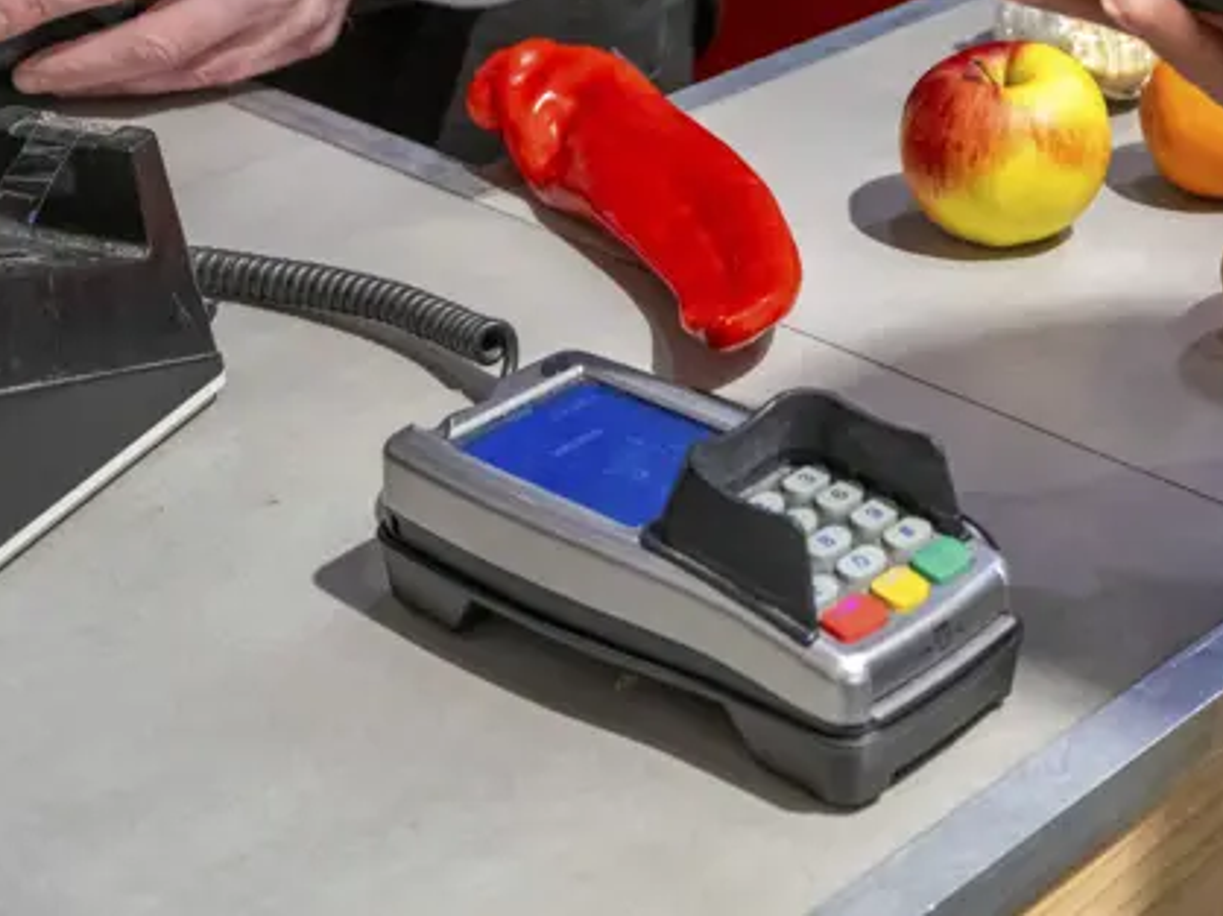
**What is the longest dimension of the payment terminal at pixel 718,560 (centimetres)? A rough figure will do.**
around 17 cm

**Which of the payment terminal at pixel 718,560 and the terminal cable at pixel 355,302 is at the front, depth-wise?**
the payment terminal

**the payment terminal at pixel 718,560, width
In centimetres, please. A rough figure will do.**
around 8 cm

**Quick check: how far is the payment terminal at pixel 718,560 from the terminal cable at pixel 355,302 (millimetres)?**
around 226 mm

